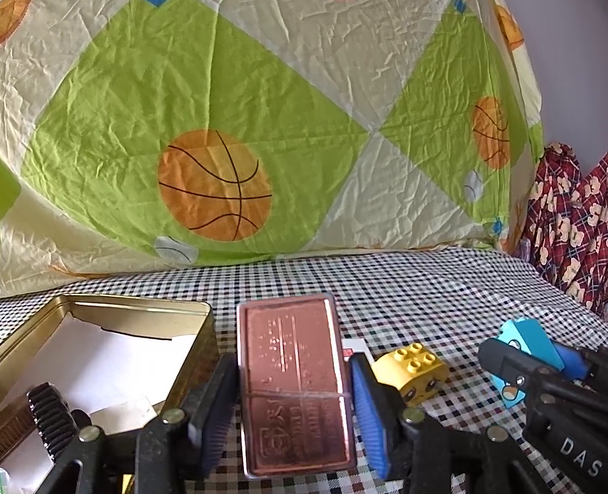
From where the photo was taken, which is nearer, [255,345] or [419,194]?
[255,345]

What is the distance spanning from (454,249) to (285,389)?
1.708 ft

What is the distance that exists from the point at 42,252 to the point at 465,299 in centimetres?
63.4

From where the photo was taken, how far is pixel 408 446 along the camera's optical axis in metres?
0.06

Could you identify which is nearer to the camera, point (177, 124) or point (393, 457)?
point (393, 457)

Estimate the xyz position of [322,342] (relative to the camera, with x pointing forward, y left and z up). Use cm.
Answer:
(10.8, -0.7, -3.7)

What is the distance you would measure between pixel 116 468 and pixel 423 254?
0.53m

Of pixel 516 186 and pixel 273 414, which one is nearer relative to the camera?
pixel 273 414

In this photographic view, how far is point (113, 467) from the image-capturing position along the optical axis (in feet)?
0.17

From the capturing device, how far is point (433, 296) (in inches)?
14.32

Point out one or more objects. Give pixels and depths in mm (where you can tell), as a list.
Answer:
- open gold tin (187,337)
- brown box (3,430)
- copper-coloured case (297,390): 97 mm

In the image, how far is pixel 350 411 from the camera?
93 mm

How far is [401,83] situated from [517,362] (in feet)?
1.47

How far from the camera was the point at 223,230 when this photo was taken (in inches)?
15.53

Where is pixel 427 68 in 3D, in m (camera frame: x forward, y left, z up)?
(0.411, -0.215, 0.322)

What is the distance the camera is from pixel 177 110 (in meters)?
0.32

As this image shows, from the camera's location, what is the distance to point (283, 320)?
11.4cm

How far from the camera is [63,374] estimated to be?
17.7 centimetres
